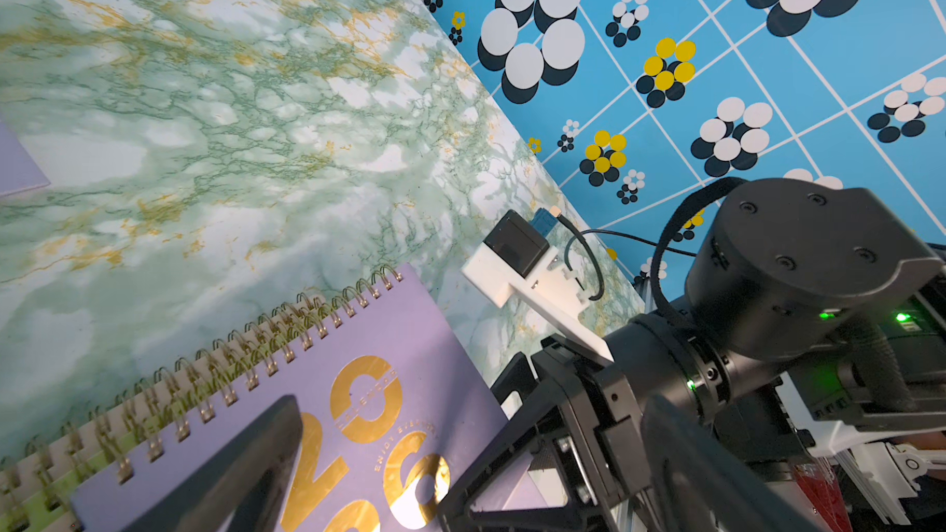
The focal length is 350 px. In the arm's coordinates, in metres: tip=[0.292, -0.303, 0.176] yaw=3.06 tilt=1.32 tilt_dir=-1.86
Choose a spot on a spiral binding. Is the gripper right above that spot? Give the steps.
Spiral binding: at (221, 365)
Where the gripper would land: (318, 476)
Gap right in the image ≈ -0.052 m
Gap up in the image ≈ 0.045 m
Image right, in the arm's axes = (cos(yaw), sin(yaw)) = (cos(3.06), sin(3.06)) = (-0.997, 0.082)
Image up, in the arm's axes = (-sin(yaw), cos(yaw)) = (-0.082, -0.997)
Move = gap right × image right + gap up × image up = -0.052 × (-0.997, 0.082) + 0.045 × (-0.082, -0.997) = (0.048, -0.049) m
New position = tip + move = (0.292, -0.303) + (0.048, -0.049) = (0.340, -0.352) m
Length of the move = √(0.048² + (-0.049)²) = 0.069 m
Lined up (within 0.02 m)? 0.069 ≥ 0.02, so no
